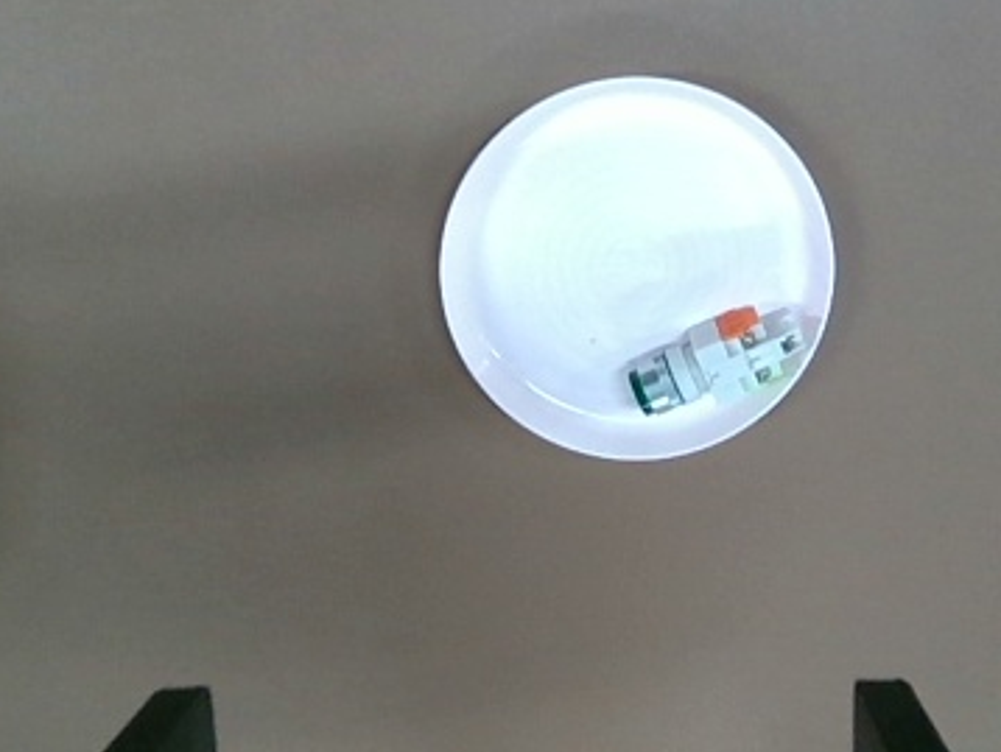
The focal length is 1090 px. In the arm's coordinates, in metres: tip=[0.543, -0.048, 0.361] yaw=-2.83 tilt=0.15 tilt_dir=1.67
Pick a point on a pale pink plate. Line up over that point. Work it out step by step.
Pale pink plate: pixel (602, 239)
Going straight down, the gripper lands at: (602, 234)
Gap right in the picture: about 0.000 m
Gap up in the picture: about -0.002 m
Picture right, in the arm's axes = (cos(yaw), sin(yaw)) = (cos(-2.83), sin(-2.83)) = (-0.952, -0.307)
Picture up, in the arm's axes = (-sin(yaw), cos(yaw)) = (0.307, -0.952)
Move = gap right * picture right + gap up * picture up = 0.000 * (-0.952, -0.307) + (-0.002) * (0.307, -0.952) = (-0.001, 0.002) m
New position = tip + move = (0.543, -0.048) + (-0.001, 0.002) = (0.542, -0.046) m
Distance to move = sqrt((-0.001)^2 + 0.002^2) = 0.002 m
Lined up before moving (within 0.02 m)? 0.002 < 0.02, so yes
